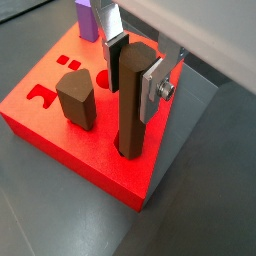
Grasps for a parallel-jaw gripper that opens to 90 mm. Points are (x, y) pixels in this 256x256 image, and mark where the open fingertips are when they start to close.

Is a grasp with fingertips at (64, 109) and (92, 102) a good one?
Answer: No

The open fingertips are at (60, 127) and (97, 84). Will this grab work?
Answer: Yes

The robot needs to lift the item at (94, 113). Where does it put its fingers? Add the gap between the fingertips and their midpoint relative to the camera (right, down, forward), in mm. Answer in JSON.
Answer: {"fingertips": [[53, 113], [102, 98]], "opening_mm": 63, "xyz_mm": [-61, -22, 205]}

